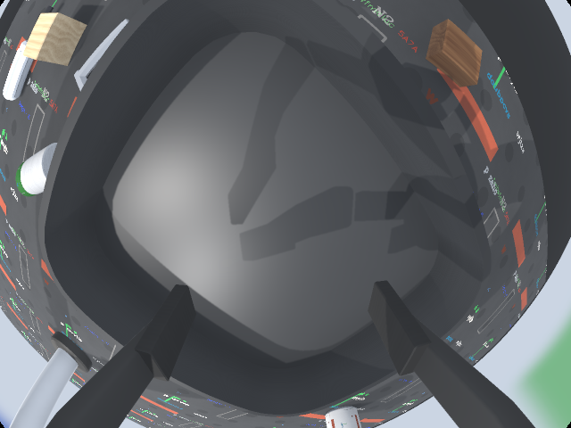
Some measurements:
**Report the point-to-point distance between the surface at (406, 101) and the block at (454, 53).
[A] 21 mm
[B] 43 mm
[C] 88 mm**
C

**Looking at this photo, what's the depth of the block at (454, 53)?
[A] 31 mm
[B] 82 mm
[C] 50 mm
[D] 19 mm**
B

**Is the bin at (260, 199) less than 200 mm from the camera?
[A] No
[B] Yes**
B

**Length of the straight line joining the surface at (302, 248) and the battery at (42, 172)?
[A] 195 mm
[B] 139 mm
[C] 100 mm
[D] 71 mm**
A

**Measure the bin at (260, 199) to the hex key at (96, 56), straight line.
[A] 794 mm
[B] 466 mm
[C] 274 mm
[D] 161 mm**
D

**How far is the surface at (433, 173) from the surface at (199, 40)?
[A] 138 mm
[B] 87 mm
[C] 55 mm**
A

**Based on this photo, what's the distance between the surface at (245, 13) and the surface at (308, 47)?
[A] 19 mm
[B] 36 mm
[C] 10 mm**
B

